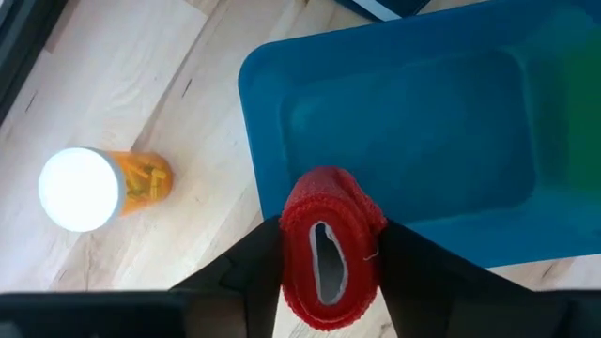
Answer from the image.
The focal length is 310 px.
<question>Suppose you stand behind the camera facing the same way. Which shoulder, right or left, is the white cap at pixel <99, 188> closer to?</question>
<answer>Left</answer>
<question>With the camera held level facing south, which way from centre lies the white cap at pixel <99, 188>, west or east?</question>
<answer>East</answer>
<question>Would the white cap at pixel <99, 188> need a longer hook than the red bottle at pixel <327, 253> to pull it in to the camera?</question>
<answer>Yes</answer>
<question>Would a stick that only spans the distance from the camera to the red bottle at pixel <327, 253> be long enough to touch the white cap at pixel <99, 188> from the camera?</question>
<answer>No</answer>
